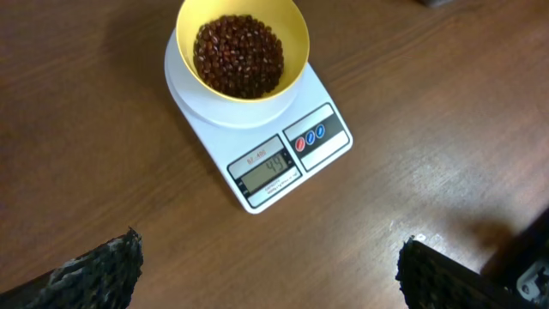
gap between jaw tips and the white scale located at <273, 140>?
21.8 cm

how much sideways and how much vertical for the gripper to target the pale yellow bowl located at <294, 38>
2.0 cm to the right, 5.5 cm up

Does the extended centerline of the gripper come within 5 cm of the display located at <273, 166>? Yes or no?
no

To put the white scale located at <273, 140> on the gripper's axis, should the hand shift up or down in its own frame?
down

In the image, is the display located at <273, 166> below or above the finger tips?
above

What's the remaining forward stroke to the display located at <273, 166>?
20.0 cm

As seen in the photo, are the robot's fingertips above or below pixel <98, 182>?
below

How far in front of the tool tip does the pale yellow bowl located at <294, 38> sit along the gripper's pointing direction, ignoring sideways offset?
23.1 cm

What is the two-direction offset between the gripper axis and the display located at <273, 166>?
0.2 cm to the left, 7.5 cm down

